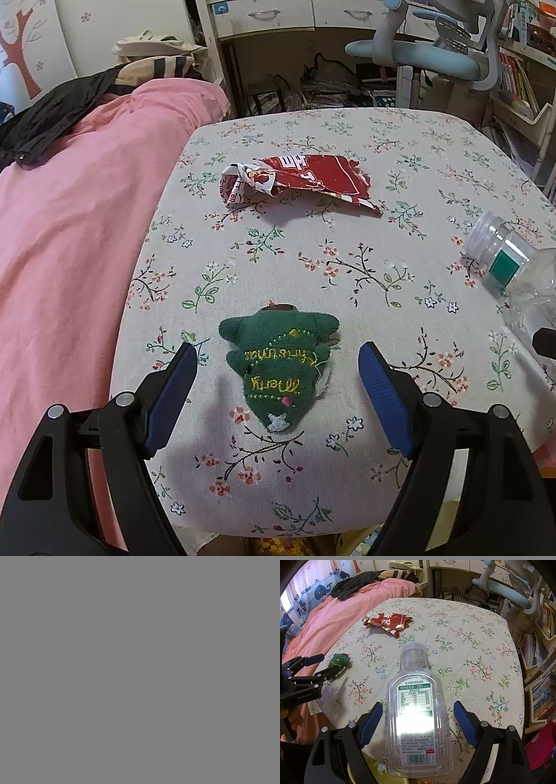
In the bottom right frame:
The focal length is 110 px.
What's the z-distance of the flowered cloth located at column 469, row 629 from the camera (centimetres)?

22.3 centimetres.

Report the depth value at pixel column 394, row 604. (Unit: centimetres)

34.0 centimetres.

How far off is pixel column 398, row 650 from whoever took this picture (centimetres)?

20.2 centimetres.

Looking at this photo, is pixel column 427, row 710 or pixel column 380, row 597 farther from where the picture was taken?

Pixel column 380, row 597.

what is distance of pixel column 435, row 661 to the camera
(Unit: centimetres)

17.8 centimetres.

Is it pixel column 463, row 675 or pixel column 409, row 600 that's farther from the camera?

Pixel column 409, row 600.

